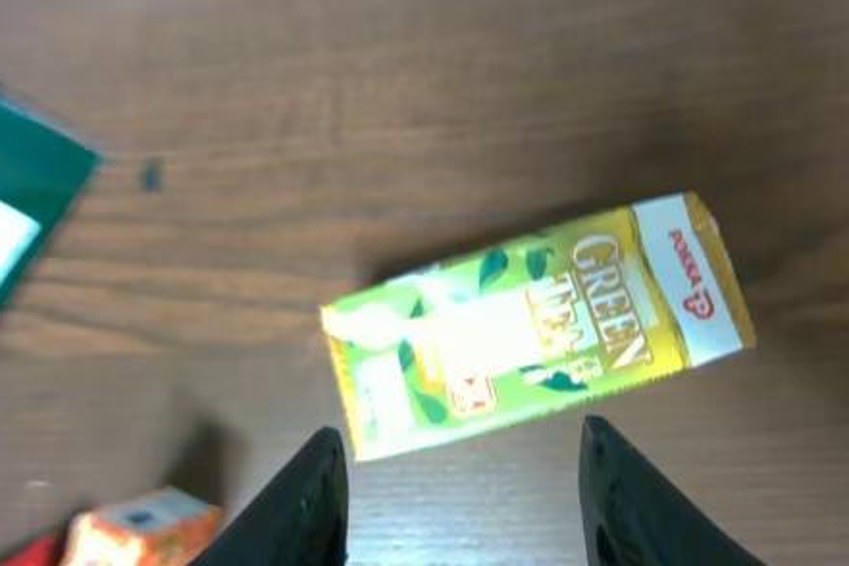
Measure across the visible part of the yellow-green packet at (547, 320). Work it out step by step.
Actual size ≈ 13.1 cm
Endpoints: (338, 386), (728, 264)
Size in the image = √((728 − 338)² + (386 − 264)²) = 409 px
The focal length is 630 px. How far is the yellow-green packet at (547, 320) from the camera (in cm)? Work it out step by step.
Distance = focal length × actual size ÷ size in the image = 630 × 13.1 ÷ 409 = 20.2 cm
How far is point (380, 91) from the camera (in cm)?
26.7
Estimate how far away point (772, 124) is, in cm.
24.1
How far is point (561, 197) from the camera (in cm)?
24.8
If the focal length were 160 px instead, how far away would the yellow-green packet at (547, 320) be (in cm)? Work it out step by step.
Distance = focal length × actual size ÷ size in the image = 160 × 13.1 ÷ 409 = 5.1 cm
